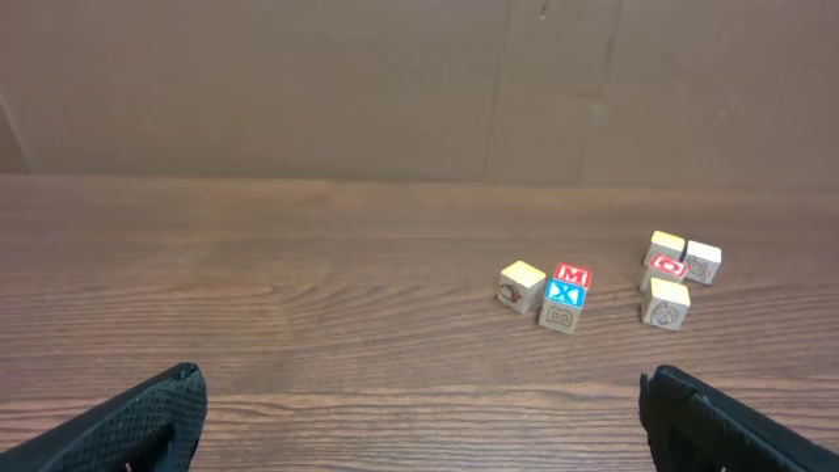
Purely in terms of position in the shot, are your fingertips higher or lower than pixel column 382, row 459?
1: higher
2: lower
1
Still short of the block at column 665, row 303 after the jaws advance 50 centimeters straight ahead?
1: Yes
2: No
2
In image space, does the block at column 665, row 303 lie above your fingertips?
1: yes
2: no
1
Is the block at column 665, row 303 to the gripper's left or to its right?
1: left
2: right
2
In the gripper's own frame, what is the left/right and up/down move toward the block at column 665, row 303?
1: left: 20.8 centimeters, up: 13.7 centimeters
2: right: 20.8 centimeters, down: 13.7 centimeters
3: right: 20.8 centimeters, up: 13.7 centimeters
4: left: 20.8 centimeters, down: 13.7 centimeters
2
